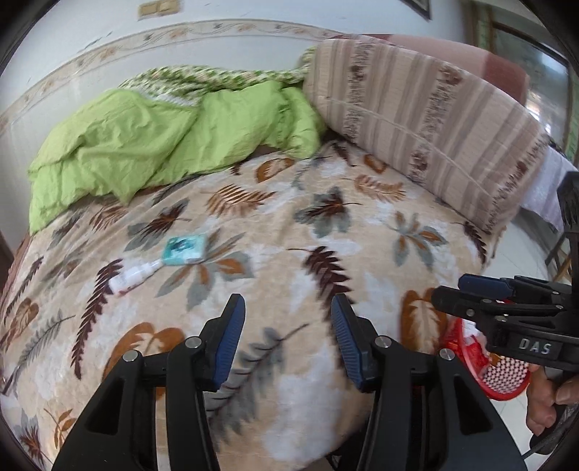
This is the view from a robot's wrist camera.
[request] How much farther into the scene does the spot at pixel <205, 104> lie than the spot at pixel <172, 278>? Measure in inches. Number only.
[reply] 10.4
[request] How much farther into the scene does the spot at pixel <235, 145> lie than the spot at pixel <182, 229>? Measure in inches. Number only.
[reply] 7.8
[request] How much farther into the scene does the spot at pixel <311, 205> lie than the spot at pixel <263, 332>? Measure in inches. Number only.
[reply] 8.0
